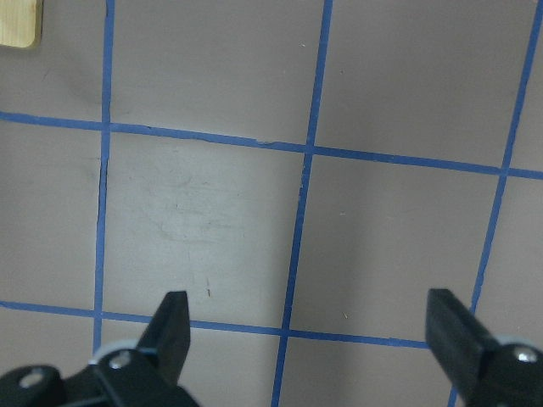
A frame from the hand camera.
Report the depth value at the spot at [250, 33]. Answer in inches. 17.5
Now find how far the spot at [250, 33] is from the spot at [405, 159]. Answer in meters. 0.232
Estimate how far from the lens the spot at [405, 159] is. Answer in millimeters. 476
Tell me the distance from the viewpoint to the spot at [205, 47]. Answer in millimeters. 447
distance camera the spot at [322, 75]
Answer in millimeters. 455
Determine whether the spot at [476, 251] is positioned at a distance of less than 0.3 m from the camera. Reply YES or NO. NO
